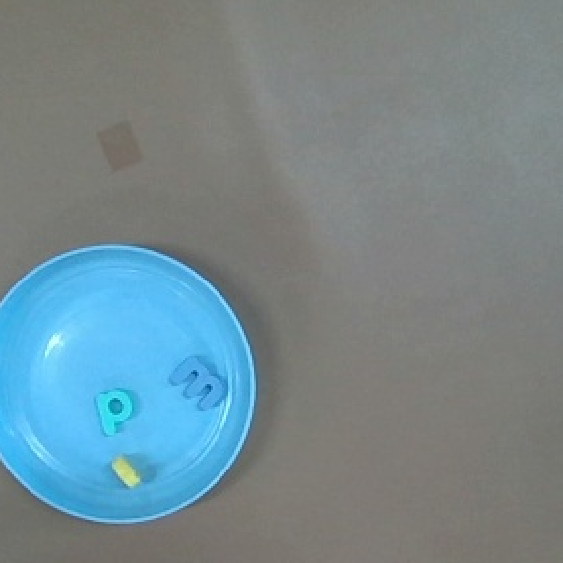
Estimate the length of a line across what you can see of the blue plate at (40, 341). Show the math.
True size ~ 19.9 cm
Edges: (117, 245), (117, 522)
Apparent size = 522 - 245 = 277 px
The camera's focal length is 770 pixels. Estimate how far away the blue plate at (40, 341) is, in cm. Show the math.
Depth = focal length * true size / apparent size = 770 * 19.9 / 277 = 55.3 cm
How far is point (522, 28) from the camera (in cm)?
51.7
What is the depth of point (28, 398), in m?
0.56
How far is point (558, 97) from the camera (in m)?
0.52
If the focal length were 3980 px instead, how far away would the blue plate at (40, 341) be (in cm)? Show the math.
Depth = focal length * true size / apparent size = 3980 * 19.9 / 277 = 285.9 cm
